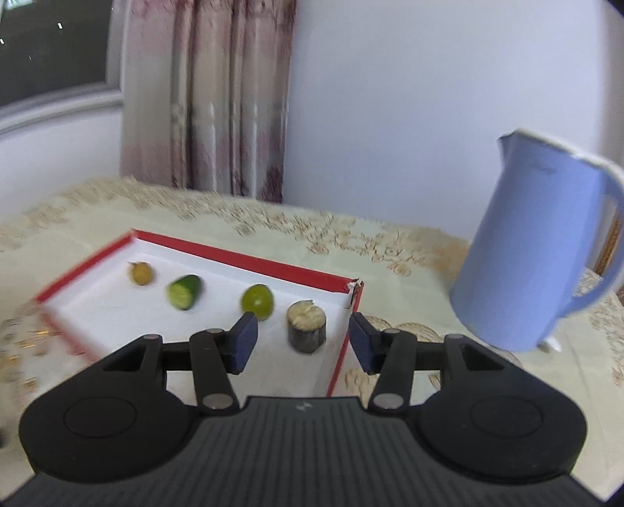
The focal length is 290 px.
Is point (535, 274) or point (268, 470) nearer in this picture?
point (268, 470)

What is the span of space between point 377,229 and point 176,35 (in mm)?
830

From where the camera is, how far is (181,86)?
29.29 inches

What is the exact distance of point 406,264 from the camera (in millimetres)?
399

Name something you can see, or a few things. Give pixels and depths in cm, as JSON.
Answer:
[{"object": "sugarcane chunk", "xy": [307, 326], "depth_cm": 23.9}, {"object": "kettle", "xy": [534, 250], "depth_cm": 22.1}]

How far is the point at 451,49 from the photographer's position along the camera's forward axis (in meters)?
0.689

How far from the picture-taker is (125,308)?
0.273 metres

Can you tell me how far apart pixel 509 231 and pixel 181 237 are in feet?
1.423

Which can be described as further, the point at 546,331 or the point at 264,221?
the point at 264,221

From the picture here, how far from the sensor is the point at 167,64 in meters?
0.683

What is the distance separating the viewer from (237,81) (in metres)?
0.874

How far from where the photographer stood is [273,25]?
0.864 m

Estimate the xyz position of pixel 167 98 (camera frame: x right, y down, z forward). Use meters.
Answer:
(-0.418, -0.458, 0.740)

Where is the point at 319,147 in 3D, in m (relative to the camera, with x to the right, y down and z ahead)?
(0.066, -0.413, 1.162)

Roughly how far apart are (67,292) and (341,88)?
1087 mm

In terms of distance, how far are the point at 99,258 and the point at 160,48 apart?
71.0 cm

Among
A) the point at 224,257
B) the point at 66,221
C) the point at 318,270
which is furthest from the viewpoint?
the point at 66,221

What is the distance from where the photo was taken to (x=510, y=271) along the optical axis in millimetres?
244
